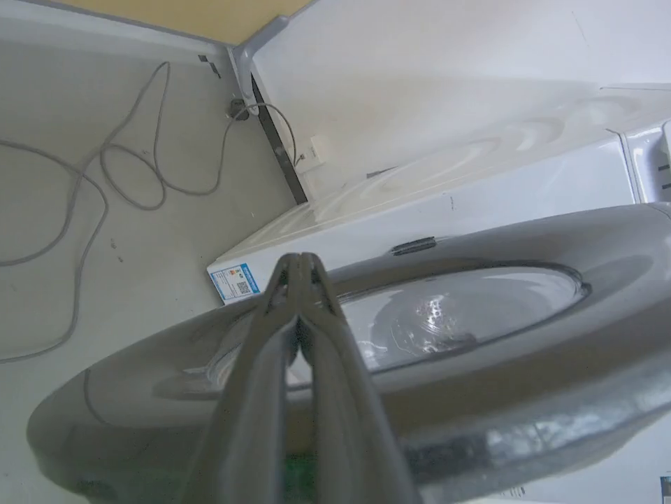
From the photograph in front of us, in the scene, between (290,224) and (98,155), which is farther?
(290,224)

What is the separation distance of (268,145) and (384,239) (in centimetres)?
62.4

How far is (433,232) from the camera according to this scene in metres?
0.598

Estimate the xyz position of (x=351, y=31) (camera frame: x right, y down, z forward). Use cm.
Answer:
(4.5, -62.5, 95.0)

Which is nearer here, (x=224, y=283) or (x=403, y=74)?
(x=224, y=283)

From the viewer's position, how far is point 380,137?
101.6cm

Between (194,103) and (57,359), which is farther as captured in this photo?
(194,103)

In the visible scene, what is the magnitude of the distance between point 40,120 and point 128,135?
6.35 inches

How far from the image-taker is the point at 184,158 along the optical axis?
0.779 metres

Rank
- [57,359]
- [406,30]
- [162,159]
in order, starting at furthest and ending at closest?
[406,30] → [162,159] → [57,359]

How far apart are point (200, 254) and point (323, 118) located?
0.591m

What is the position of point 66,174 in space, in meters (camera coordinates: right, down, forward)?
(-0.466, -0.134, 0.545)

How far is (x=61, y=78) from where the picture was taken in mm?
571

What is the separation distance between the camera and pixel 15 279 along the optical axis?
450 mm

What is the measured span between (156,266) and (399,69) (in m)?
0.802

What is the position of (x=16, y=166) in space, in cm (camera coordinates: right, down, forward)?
(-50.2, -13.5, 48.1)

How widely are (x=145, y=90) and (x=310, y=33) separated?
532mm

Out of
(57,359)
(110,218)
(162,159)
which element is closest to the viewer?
(57,359)

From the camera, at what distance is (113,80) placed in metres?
0.665

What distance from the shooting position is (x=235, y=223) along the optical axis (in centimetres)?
86.8

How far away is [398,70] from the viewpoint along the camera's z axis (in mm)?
941

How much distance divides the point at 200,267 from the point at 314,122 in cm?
60.7

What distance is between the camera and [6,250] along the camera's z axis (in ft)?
1.473
